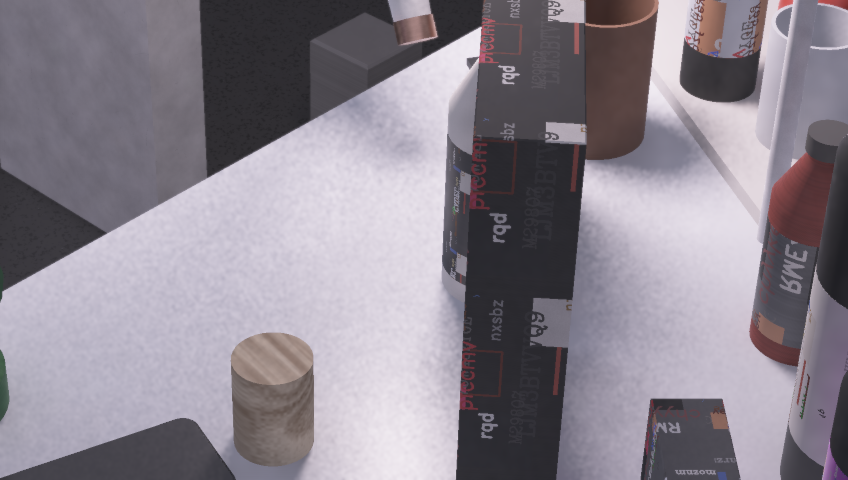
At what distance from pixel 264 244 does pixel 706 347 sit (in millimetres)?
318

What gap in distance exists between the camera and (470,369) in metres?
1.075

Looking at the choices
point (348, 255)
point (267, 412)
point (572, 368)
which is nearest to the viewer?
point (267, 412)

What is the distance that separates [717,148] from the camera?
149.1 centimetres

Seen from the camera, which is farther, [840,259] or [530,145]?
[840,259]

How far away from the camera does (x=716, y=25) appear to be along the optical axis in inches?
59.28

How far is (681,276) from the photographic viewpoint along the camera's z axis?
138.1 cm

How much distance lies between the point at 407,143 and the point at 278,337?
334 millimetres

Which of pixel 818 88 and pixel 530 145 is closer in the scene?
pixel 530 145

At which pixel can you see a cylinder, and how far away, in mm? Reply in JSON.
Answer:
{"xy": [273, 398], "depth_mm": 1180}

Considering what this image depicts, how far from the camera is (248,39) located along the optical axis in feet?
10.192

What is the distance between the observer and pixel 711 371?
129.8cm

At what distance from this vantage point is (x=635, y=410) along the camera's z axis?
1.264 meters

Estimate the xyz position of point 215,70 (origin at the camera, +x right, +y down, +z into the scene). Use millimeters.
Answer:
(-318, -259, 3028)

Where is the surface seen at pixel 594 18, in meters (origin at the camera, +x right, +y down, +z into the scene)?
(0.130, -0.169, 1.517)

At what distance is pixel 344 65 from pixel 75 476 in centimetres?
144.6

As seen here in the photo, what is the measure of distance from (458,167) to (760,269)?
20.8cm

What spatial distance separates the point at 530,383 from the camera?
1.079 metres
